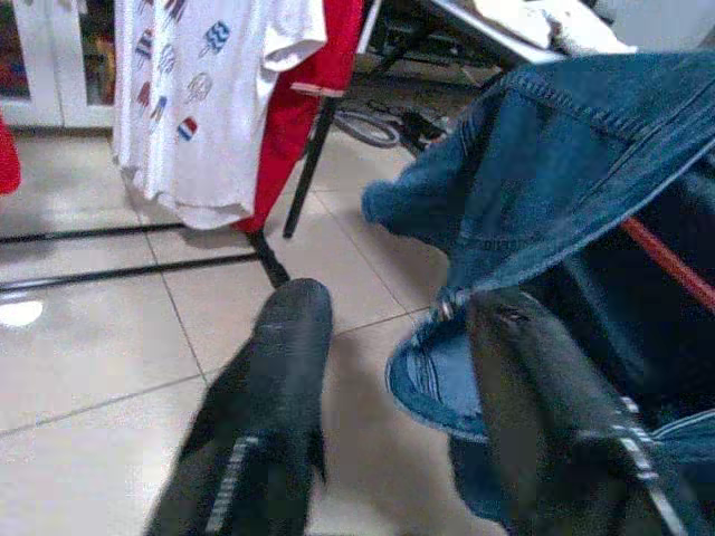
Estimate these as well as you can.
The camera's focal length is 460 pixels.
<question>closer to camera: the point at (484, 34) or the point at (238, 267)?</question>
<answer>point at (484, 34)</answer>
<question>Tell which is farther away: the point at (432, 180) or the point at (292, 267).</question>
<answer>point at (292, 267)</answer>
<question>For this photo, is the point at (350, 345) or the point at (535, 51) closer to the camera?</question>
<answer>point at (535, 51)</answer>
<question>how far away is the point at (238, 267) from the point at (350, 345)
Answer in cm. Leave out the unit.</question>
<answer>31.4</answer>
